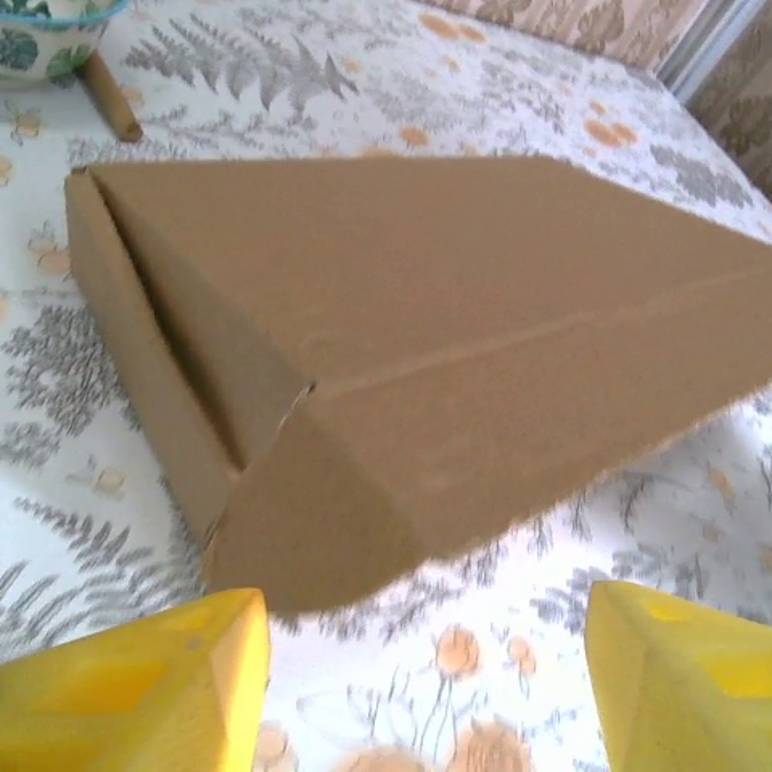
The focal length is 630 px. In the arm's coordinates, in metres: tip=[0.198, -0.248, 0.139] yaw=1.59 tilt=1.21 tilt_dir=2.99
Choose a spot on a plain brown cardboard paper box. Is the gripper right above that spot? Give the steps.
Plain brown cardboard paper box: at (381, 357)
Spot straight below the gripper: (245, 766)
Offset right in the image: about -0.002 m
Offset up in the image: about 0.071 m
Image right, in the arm's axes = (cos(yaw), sin(yaw)) = (cos(1.59), sin(1.59)) = (-0.019, 1.000)
Image up, in the arm's axes = (-sin(yaw), cos(yaw)) = (-1.000, -0.019)
Move = offset right * image right + offset up * image up = -0.002 * (-0.019, 1.000) + 0.071 * (-1.000, -0.019) = (-0.071, -0.003) m
New position = tip + move = (0.198, -0.248) + (-0.071, -0.003) = (0.127, -0.251) m
Length of the move = sqrt((-0.071)^2 + (-0.003)^2) = 0.071 m
Lined up (within 0.02 m)? 0.071 >= 0.02, so no
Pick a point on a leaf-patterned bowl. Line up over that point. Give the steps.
Leaf-patterned bowl: at (2, 44)
Spot straight below the gripper: (245, 766)
Offset right in the image: about -0.157 m
Offset up in the image: about 0.245 m
Image right, in the arm's axes = (cos(yaw), sin(yaw)) = (cos(1.59), sin(1.59)) = (-0.019, 1.000)
Image up, in the arm's axes = (-sin(yaw), cos(yaw)) = (-1.000, -0.019)
Move = offset right * image right + offset up * image up = -0.157 * (-0.019, 1.000) + 0.245 * (-1.000, -0.019) = (-0.242, -0.162) m
New position = tip + move = (0.198, -0.248) + (-0.242, -0.162) = (-0.044, -0.410) m
Length of the move = sqrt((-0.242)^2 + (-0.162)^2) = 0.291 m
Already lined up (within 0.02 m)? 0.291 >= 0.02, so no
